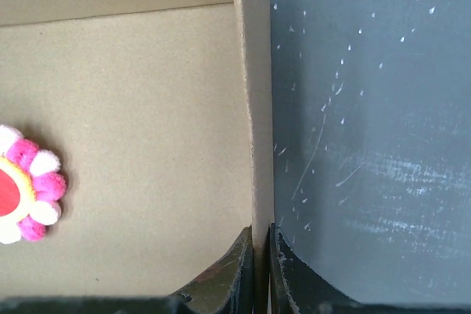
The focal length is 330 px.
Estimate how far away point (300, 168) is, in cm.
17.1
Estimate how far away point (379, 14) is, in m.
0.153
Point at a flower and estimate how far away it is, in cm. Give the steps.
Location: (32, 187)
Endpoints: (33, 142), (33, 240)
Size in the image = 240 - 142 = 98 px
Actual size ≈ 5.8 cm
Depth = focal length × actual size / size in the image = 330 × 5.8 / 98 = 19.5 cm
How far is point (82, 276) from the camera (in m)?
0.210
